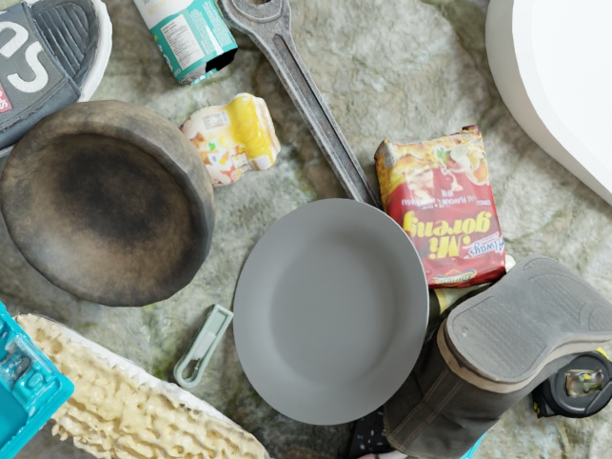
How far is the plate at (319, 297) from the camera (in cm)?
69.1
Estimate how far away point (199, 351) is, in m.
0.725
